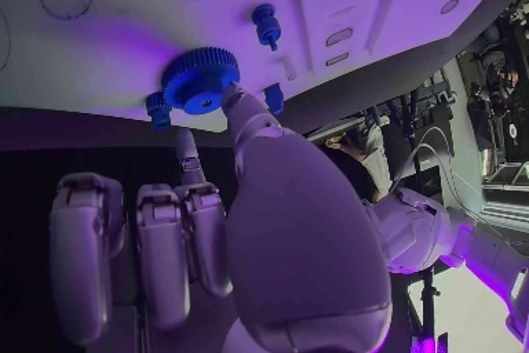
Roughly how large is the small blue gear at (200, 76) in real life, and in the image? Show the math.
Real size ≈ 4.4 cm
Edges: (200, 48), (200, 113)
Size in pixels = 113 - 48 = 65 px
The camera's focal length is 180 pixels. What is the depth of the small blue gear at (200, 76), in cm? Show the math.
Distance = focal length · real size / size in pixels = 180 · 4.4 / 65 = 12.2 cm
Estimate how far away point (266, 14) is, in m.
0.092
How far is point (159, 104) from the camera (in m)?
0.136
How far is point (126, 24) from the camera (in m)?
0.071
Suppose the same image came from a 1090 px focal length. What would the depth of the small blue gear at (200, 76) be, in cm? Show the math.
Distance = focal length · real size / size in pixels = 1090 · 4.4 / 65 = 73.8 cm
